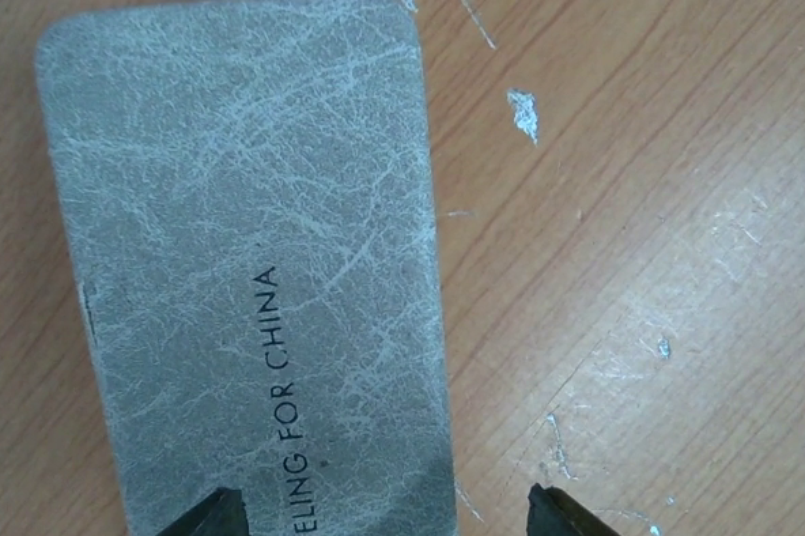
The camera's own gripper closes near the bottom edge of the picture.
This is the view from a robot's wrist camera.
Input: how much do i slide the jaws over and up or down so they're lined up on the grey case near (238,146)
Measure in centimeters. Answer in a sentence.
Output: To face the grey case near (238,146) head-on, the hand should translate 2.6 cm left and 6.2 cm up.
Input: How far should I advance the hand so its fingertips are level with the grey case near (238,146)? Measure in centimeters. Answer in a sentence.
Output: The along-axis distance from the fingertips to the grey case near (238,146) works out to 2.2 cm.
